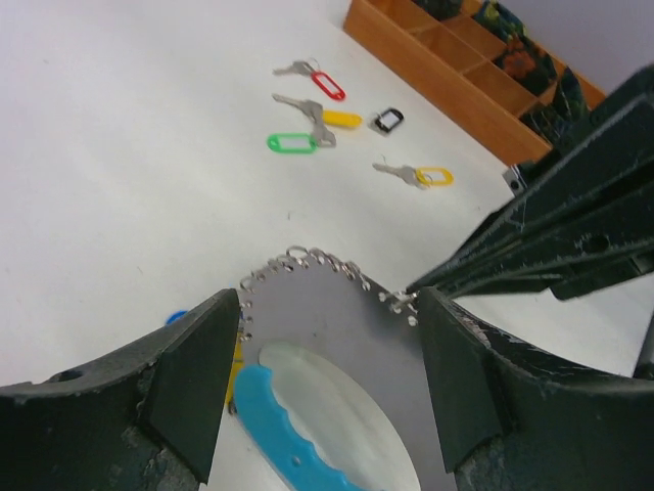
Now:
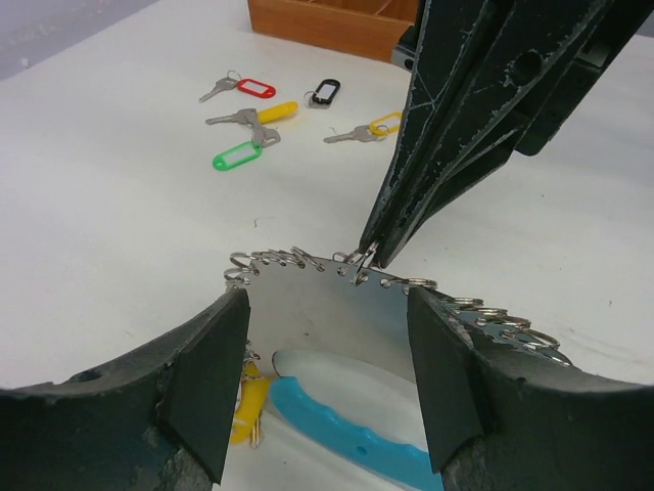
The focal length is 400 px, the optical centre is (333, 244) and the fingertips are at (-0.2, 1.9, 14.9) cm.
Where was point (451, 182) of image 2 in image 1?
[498, 283]
